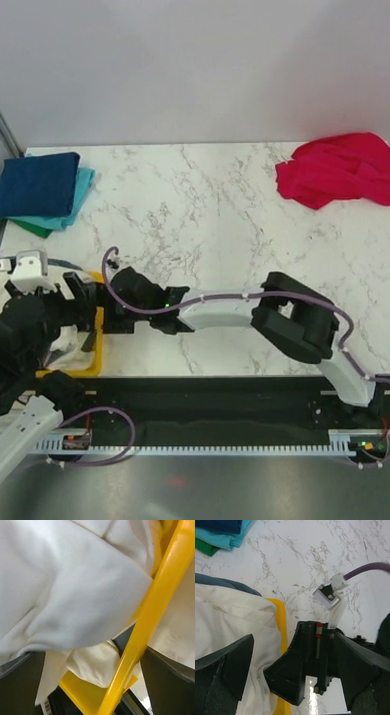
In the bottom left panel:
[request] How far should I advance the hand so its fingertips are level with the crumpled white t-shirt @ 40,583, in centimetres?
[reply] 1.2 cm
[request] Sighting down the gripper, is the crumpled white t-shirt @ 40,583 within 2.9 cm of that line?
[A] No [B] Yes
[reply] A
